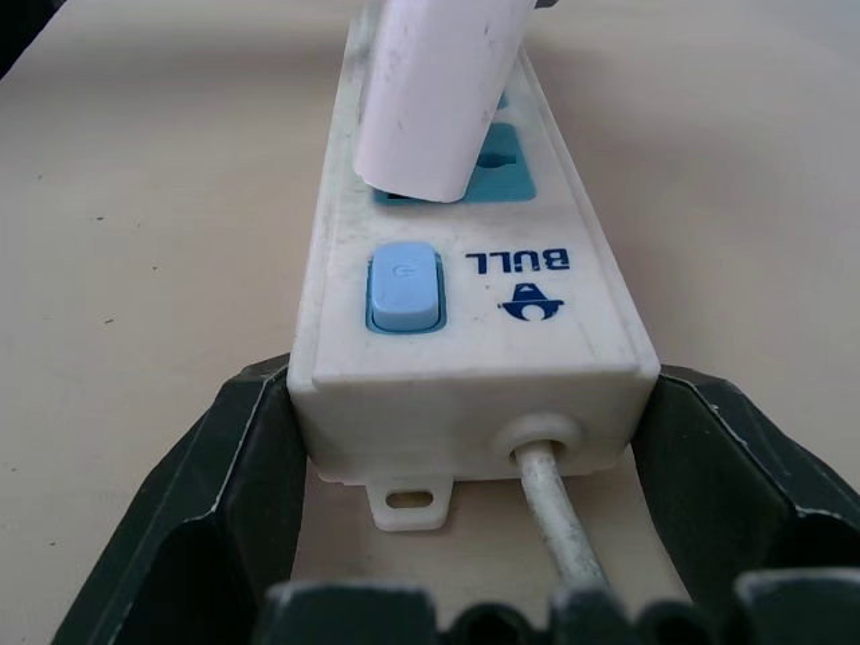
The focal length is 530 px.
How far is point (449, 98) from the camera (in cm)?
8.9
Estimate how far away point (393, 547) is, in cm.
9.5
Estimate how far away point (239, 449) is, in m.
0.065
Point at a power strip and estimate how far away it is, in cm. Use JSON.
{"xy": [419, 389], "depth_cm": 7.7}
